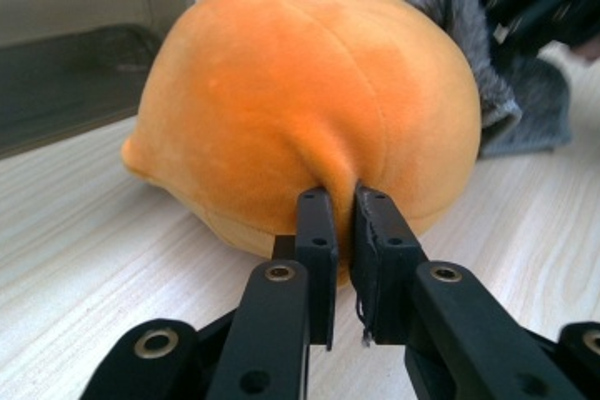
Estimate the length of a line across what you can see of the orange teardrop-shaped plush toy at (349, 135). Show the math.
Physical size: about 12.9 cm
Edges: (156, 63), (466, 179)
Apparent size = sqrt((466 - 156)^2 + (179 - 63)^2) = 331 px
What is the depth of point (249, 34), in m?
0.104
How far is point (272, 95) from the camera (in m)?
0.104
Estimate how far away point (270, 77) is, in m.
0.104
